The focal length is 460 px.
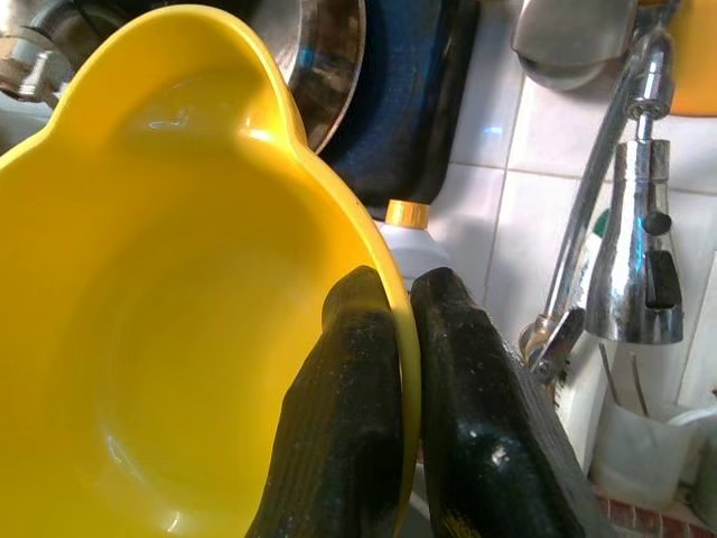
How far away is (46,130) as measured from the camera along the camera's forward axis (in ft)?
0.420

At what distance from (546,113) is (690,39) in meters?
0.123

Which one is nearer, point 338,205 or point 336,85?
point 338,205

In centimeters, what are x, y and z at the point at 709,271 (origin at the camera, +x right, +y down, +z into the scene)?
(32.6, 0.8, 41.7)

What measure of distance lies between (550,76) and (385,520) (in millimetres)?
452

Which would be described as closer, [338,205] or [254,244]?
[338,205]

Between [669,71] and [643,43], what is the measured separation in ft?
0.160

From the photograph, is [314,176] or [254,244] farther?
[254,244]

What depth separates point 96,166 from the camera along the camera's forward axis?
0.139 metres

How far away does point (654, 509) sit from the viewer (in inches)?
15.24

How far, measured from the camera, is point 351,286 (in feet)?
0.275

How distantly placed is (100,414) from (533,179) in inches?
16.84

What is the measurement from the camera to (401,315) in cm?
7.5

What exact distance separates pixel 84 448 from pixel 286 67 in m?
0.360

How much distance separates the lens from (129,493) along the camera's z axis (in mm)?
144

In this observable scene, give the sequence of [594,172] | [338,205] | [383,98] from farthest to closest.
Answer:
[383,98] → [594,172] → [338,205]

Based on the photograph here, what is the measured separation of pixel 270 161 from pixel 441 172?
0.364 m

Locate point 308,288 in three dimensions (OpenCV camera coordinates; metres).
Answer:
(-0.015, 0.008, 0.135)

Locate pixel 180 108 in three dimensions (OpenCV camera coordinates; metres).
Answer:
(-0.054, -0.047, 0.137)

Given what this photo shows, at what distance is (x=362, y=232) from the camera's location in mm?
81

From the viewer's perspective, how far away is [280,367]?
138 mm

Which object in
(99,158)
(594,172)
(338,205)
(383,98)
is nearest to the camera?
(338,205)

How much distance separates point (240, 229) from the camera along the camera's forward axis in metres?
0.144
